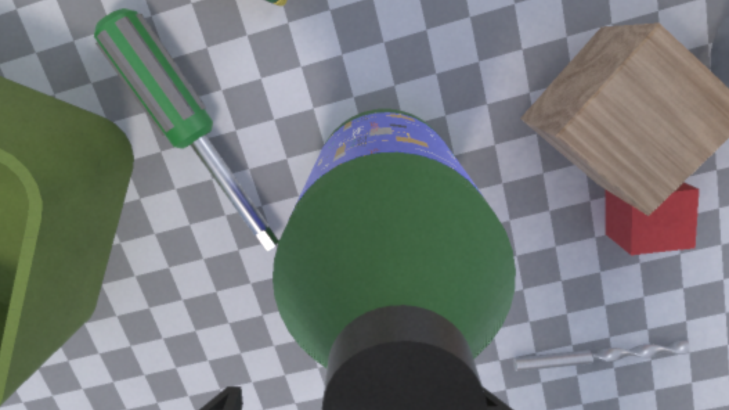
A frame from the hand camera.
Looking at this photo, what's the depth of the screwdriver seen at (172, 103), in mm?
230
Is the cube seen at (637, 112) further away from the camera than the bottle seen at (394, 255)?
Yes.
quick q: the surface at (571, 272) under 500 mm from the cam?
Yes.
Where along the depth axis is the surface at (606, 261), counting from the camera, in mm?
273
Which one is closer to the lens, the surface at (158, 17) or the surface at (603, 288), in this image?
surface at (158, 17)
The surface at (235, 362) is how far from the camera, in mm?
295
How far is the cube seen at (637, 112) away from the screwdriver seen at (172, 103), in mm?
191
